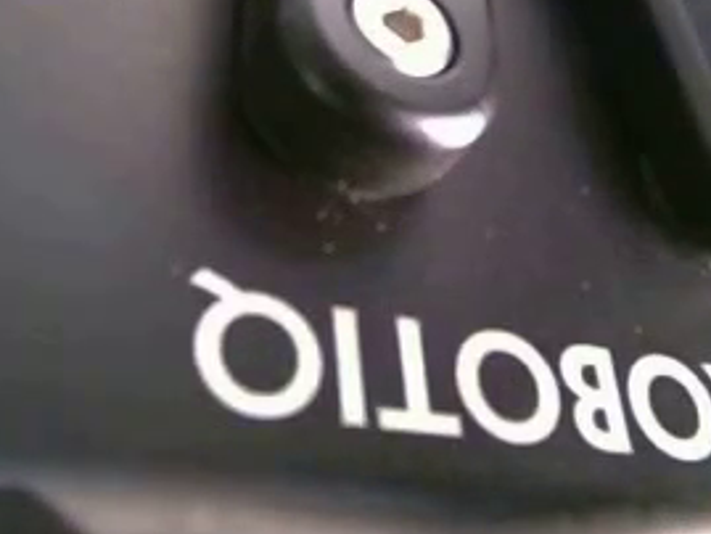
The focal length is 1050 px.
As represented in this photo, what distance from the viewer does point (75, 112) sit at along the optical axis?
6.3 centimetres

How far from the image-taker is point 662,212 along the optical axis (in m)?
0.081

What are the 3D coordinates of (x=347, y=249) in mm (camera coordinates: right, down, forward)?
(0, -1, 66)

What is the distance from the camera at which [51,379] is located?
0.055 meters

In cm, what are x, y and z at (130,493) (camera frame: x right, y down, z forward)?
(-1.1, 1.1, 5.4)

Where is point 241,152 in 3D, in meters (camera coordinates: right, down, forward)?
(-0.007, -0.007, 0.066)

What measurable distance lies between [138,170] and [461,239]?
0.071ft

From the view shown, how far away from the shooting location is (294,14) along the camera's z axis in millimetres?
65

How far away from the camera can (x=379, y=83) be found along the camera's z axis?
2.53 inches

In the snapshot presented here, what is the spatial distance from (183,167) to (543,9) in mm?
39

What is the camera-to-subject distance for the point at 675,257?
7.9 centimetres

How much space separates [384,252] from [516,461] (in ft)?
0.049

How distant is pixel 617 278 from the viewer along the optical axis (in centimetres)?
7.5

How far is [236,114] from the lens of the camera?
0.068 metres

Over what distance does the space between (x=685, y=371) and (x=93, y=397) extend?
0.041 metres

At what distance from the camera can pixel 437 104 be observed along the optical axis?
0.066m
